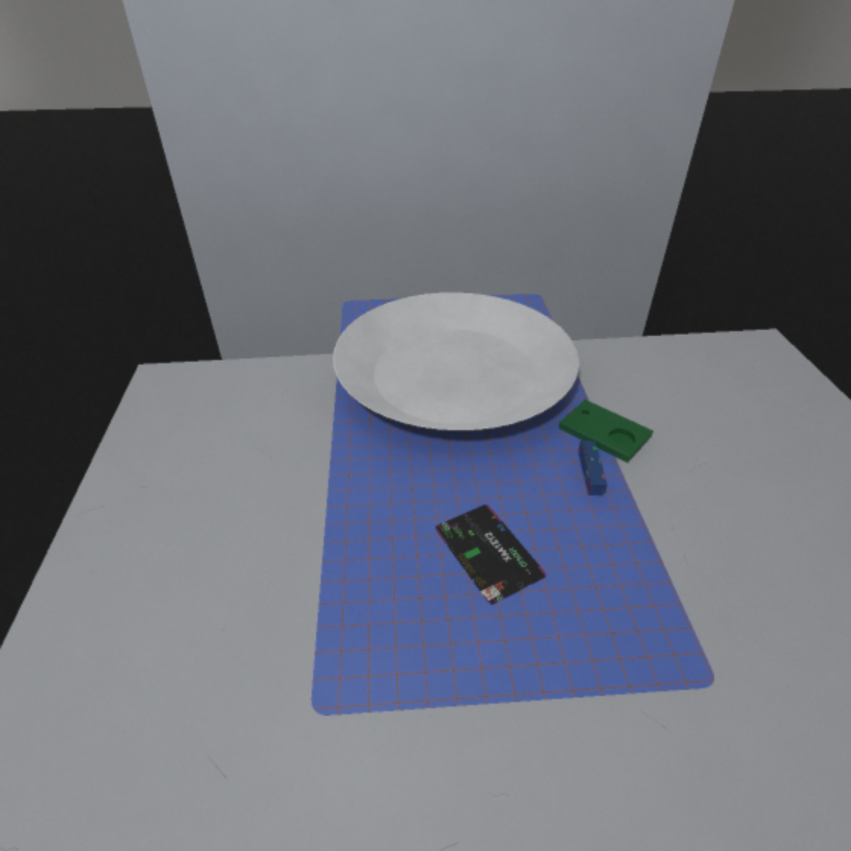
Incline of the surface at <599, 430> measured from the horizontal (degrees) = 1
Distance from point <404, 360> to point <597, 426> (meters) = 0.228
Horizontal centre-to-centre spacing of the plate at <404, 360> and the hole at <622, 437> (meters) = 0.195
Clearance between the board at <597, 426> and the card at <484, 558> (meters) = 0.129
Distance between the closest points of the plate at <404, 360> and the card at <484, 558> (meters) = 0.070
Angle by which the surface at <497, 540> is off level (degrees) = 0
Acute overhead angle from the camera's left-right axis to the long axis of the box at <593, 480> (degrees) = 88
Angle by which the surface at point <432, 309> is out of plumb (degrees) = 56
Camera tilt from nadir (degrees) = 49
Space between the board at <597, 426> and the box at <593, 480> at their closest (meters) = 0.009
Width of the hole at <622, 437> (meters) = 0.025
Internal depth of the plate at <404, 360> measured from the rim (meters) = 0.028
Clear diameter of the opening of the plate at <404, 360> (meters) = 0.261
